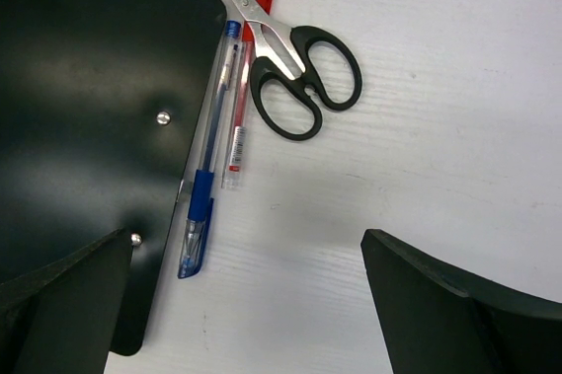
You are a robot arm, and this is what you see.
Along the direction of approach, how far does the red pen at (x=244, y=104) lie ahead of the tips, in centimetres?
9.4
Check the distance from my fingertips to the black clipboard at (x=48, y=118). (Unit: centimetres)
15.4
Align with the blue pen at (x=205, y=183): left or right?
left
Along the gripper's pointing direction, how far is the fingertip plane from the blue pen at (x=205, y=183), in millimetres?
64
